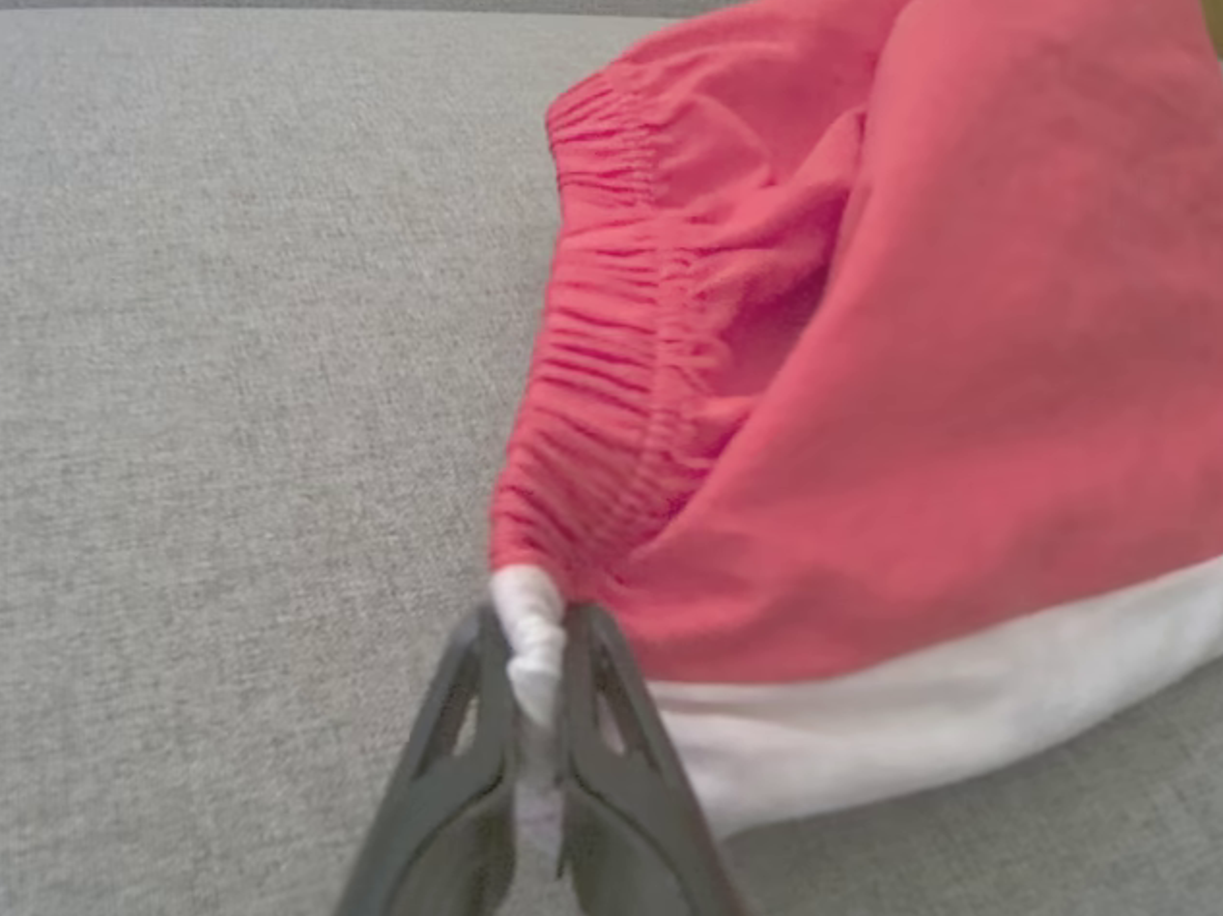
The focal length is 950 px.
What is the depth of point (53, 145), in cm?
21.4
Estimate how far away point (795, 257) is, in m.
0.144
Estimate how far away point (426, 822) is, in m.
0.074
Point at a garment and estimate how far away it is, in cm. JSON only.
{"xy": [984, 420], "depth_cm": 13.9}
